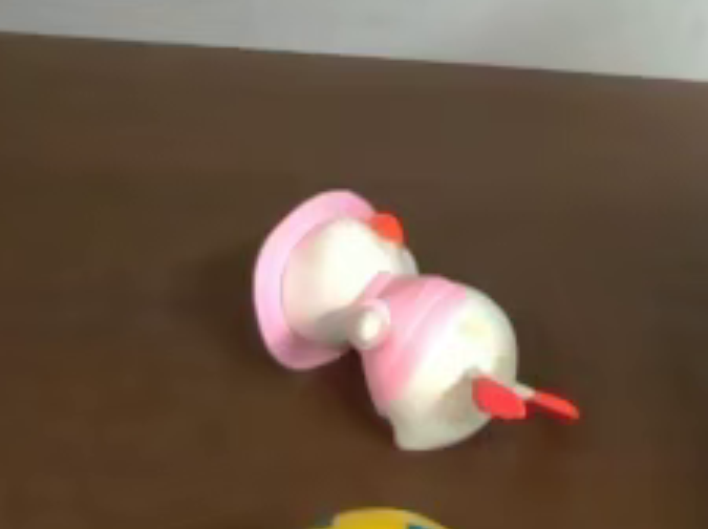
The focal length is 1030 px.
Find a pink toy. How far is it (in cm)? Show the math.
Pixel: (347, 294)
Edges: (272, 236), (486, 416)
Apparent span = sqrt((486 - 272)**2 + (416 - 236)**2) = 280 px
Actual span ~ 9.9 cm
Distance from the camera = focal length * actual span / apparent span = 1030 * 9.9 / 280 = 36.4 cm
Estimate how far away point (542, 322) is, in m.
0.409
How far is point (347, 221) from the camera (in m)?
0.366
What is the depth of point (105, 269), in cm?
41.7
